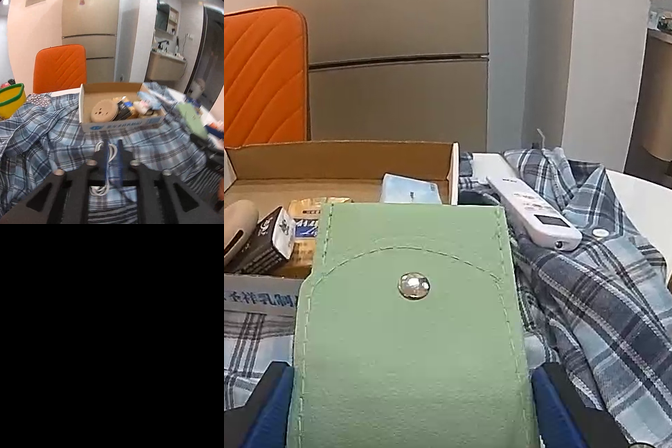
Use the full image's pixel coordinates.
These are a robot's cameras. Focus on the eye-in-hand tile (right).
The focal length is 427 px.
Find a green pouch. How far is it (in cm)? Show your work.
Location: (408, 345)
Edge pixels: (293, 338), (524, 338)
Size in pixels = 524 − 293 = 231 px
Actual size ≈ 6.9 cm
Distance = focal length × actual size / size in pixels = 427 × 6.9 / 231 = 12.8 cm
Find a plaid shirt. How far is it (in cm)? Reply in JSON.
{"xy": [608, 317], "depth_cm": 23.1}
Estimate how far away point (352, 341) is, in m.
0.12
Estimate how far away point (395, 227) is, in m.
0.15
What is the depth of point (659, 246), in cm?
33.3
